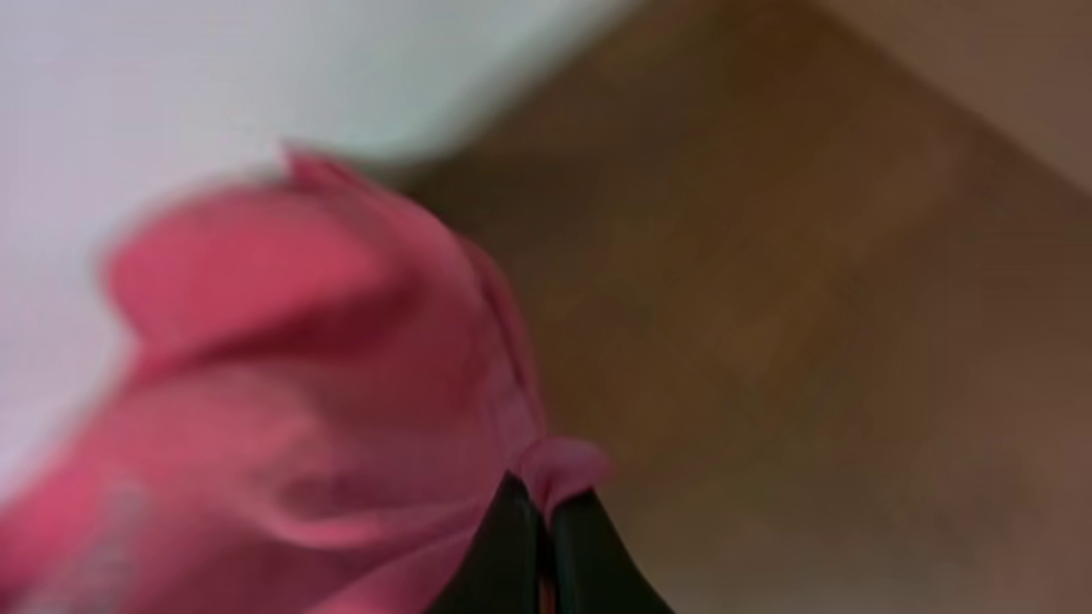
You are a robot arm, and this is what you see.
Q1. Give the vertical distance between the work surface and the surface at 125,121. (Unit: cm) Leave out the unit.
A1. 21.8

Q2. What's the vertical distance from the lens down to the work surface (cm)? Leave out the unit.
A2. 44.7

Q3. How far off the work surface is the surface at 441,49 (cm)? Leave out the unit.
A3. 9.7

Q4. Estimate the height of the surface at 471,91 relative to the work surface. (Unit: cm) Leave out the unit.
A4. 4.0

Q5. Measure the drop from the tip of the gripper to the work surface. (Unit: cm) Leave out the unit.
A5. 35.1

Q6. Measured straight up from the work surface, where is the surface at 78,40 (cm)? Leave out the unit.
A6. 26.5

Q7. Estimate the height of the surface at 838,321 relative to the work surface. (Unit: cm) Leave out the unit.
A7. 0.0

